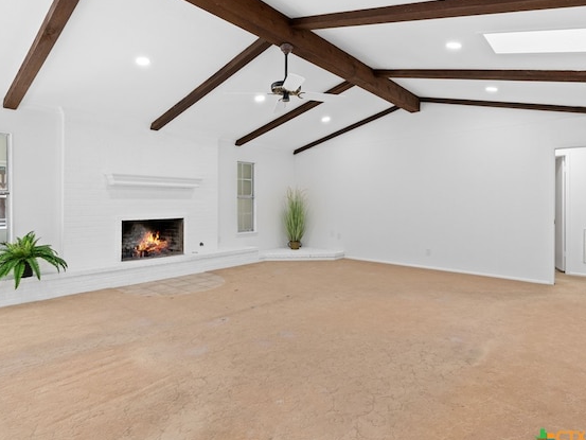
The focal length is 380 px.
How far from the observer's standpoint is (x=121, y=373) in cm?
282

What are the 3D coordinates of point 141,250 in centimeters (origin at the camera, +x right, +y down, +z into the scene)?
(-259, 52, 652)

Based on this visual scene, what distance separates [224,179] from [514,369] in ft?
19.7

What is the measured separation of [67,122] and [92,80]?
1.06m

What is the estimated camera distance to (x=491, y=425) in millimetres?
2183

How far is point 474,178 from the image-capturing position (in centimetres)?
648

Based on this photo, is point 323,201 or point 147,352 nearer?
point 147,352

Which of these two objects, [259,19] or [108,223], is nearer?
[259,19]

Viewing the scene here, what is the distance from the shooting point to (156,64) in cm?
436

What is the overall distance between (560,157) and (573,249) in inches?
62.9

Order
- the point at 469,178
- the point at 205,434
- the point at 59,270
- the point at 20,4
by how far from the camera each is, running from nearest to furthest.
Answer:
1. the point at 205,434
2. the point at 20,4
3. the point at 59,270
4. the point at 469,178

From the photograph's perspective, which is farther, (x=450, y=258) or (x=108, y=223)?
(x=450, y=258)

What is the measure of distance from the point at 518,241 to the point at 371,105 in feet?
11.1

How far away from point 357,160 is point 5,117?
5.98 meters

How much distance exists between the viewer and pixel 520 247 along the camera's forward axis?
603cm

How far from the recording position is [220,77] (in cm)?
475

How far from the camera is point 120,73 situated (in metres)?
4.49

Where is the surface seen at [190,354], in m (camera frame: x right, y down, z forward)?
(-0.84, 1.10, 3.14)

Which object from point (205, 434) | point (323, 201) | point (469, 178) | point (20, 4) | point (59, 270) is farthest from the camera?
point (323, 201)

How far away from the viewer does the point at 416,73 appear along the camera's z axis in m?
4.99

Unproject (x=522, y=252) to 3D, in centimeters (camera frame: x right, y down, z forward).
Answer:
(363, 51, 602)

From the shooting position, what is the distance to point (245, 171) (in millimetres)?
8247

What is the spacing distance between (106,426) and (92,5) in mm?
3271
